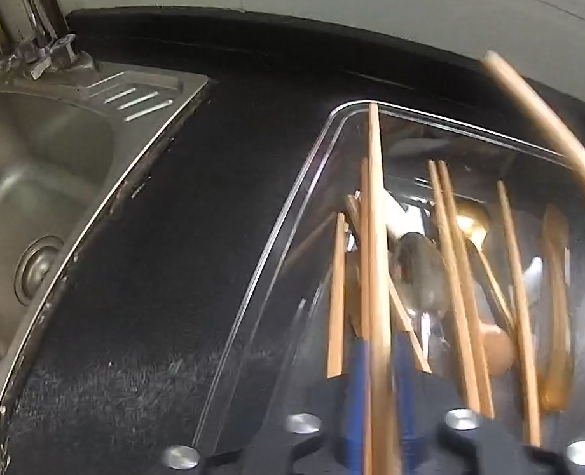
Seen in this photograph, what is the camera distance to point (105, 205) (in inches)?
10.62

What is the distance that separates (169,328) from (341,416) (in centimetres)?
16.9

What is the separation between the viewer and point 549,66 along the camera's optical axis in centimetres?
24.4

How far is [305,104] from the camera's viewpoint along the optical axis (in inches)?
12.43

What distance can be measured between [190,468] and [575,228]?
10.84 inches

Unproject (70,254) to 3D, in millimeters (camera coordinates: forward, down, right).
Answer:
(251, 10, -163)

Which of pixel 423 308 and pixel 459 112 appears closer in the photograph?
pixel 423 308

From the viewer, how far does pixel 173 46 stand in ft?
1.292

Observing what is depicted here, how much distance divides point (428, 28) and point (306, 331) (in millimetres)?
256

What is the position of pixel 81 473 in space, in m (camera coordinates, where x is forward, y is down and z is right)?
(0.183, 0.139, -0.139)

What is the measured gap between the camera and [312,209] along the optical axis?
0.221 metres

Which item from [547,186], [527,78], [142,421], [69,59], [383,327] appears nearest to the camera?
[383,327]

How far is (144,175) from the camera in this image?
29.1 centimetres

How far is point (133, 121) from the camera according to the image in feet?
1.059

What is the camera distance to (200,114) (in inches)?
12.67

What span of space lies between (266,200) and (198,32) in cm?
23.8

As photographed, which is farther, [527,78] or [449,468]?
[527,78]

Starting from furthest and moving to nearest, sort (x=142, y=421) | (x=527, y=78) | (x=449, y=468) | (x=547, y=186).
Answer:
(x=527, y=78), (x=547, y=186), (x=142, y=421), (x=449, y=468)

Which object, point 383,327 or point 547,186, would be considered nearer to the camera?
point 383,327

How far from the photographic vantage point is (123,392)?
0.208 m

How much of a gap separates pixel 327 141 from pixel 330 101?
103 mm

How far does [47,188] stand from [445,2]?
1.229ft

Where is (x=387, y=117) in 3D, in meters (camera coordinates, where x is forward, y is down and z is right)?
(0.245, -0.080, 0.061)
